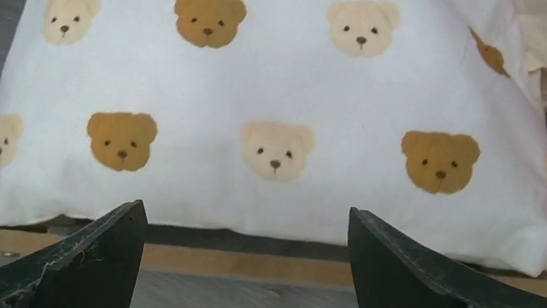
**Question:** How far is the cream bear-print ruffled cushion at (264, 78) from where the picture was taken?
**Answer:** 0.24 m.

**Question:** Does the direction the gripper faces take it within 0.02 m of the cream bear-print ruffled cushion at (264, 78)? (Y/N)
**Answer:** N

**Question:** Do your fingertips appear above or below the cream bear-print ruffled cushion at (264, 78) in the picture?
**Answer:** Below.

